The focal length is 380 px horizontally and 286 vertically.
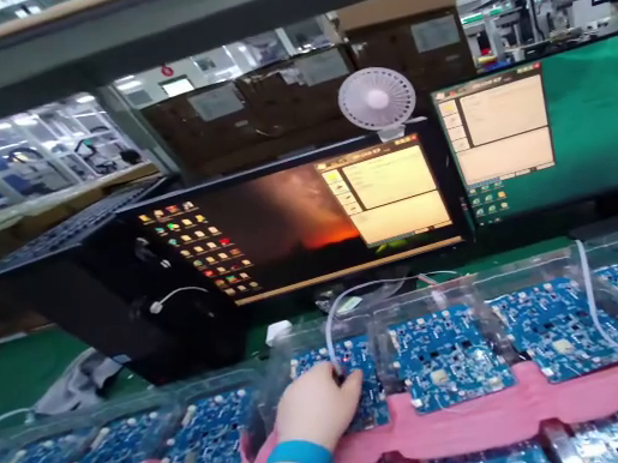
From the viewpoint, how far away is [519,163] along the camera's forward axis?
50.9 cm

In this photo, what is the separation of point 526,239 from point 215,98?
0.784m

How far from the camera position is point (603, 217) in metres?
0.615

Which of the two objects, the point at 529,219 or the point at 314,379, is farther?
the point at 529,219

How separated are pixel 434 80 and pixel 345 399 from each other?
33.49 inches

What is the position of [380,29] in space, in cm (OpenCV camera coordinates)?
(15.2, -56.6, 76.5)

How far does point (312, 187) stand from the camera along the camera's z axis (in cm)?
54.4

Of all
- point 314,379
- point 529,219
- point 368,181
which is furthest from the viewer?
point 529,219

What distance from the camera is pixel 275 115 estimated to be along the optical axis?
0.884 meters

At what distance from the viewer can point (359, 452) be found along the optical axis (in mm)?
362

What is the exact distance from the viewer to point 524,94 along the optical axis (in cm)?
43.7

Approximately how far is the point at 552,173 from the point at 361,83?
0.341 meters

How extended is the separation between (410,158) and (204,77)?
323.3 cm

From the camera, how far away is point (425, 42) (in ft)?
2.506

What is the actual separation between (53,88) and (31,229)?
47.9cm

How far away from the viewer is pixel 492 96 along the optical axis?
1.459 ft

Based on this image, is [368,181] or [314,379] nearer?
[314,379]

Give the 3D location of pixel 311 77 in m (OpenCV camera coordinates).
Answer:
(0.010, -0.448, 0.832)

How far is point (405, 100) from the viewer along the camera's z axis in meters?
0.452

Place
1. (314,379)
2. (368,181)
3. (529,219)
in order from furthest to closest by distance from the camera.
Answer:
(529,219)
(368,181)
(314,379)

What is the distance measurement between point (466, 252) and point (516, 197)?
203 millimetres

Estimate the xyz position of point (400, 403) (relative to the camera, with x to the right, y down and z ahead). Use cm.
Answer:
(9.6, 23.4, 38.9)
